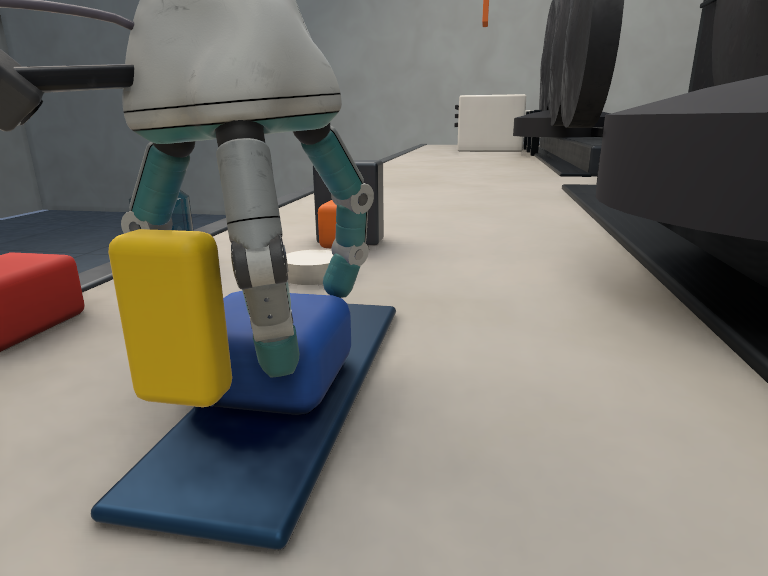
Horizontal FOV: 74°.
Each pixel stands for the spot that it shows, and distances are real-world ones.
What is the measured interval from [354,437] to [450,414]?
5.3 cm

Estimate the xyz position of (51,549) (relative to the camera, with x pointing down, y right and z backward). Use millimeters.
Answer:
(95, -120, -184)

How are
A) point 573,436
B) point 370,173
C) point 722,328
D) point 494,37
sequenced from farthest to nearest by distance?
point 494,37, point 370,173, point 722,328, point 573,436

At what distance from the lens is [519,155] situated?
2132 millimetres

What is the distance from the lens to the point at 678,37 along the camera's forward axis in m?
4.367

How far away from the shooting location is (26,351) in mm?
344

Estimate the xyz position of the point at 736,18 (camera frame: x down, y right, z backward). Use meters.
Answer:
(-0.406, 0.531, -0.767)

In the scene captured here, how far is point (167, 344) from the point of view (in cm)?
18.0

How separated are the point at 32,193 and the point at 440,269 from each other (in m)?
6.938

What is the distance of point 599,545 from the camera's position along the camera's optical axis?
184 millimetres

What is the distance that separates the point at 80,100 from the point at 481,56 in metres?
4.323

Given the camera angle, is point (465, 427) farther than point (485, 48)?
No

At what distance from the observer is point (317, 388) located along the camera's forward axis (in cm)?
24.5

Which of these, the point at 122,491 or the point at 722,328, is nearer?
the point at 122,491

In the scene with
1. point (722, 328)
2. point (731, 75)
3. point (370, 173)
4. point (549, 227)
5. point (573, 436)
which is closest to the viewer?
point (573, 436)

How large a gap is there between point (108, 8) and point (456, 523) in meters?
6.484

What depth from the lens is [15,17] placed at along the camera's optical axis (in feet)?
17.823

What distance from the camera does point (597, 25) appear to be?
122.3 cm

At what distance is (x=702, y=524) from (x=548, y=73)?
2112 mm

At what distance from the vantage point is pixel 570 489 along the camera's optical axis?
212 millimetres

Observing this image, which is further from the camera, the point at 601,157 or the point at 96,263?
the point at 96,263

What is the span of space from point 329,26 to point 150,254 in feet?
17.504

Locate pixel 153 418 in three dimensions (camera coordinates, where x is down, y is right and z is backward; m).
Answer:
(0.068, -0.120, -0.265)
